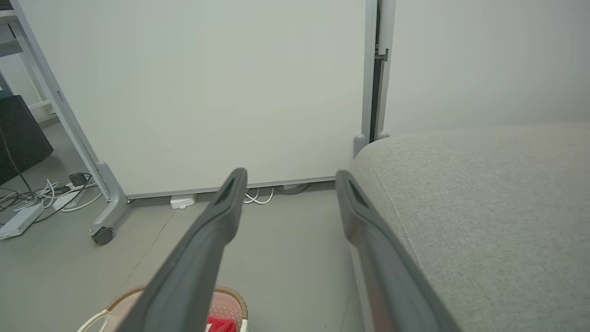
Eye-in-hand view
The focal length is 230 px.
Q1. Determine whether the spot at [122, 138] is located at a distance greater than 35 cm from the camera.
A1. yes

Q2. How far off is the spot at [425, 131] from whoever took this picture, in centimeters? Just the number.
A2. 76.7

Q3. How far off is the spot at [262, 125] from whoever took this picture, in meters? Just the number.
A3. 0.756

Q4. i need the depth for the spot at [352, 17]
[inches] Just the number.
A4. 23.6

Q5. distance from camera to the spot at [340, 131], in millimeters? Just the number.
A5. 769

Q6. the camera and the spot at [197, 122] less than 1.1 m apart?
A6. yes

